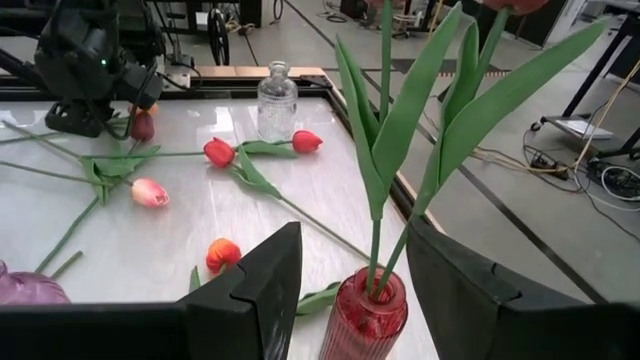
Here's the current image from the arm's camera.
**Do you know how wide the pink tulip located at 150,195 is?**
Roughly 29 mm

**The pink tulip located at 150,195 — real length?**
Roughly 47 mm

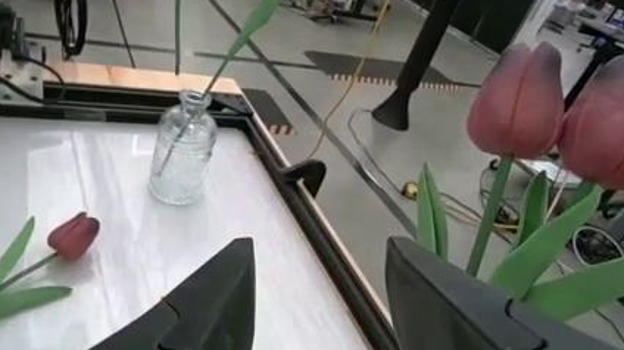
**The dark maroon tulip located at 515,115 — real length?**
Roughly 42 mm

